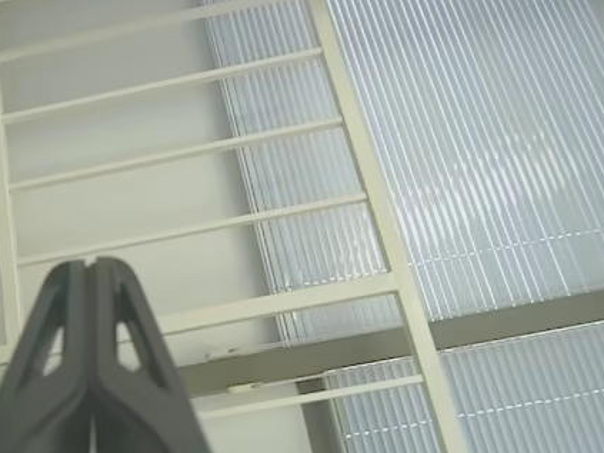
Operator: Guess how far the white barred rack at (x=169, y=127) is from the lens. Measure in m. Leave out the unit.
Robot: 1.26
Operator: Say the depth of the surface at (x=573, y=35). Measure in m. Leave out the unit.
Robot: 1.39
Operator: Where along the depth axis is the surface at (x=110, y=123), counting from the camera, in m? Leave out the unit.
Robot: 1.25
Operator: Please report the distance between the lens and the surface at (x=570, y=179). Measure in m. Leave out the unit.
Robot: 1.34
Operator: Depth estimate for the surface at (x=350, y=259), please. Measure in m. Leave out the unit.
Robot: 1.26
Operator: What's the distance from my viewpoint to the surface at (x=473, y=222), in m? Leave out the unit.
Robot: 1.33
Operator: How far back from the lens is the surface at (x=310, y=436), in m? Leave out the unit.
Robot: 1.21
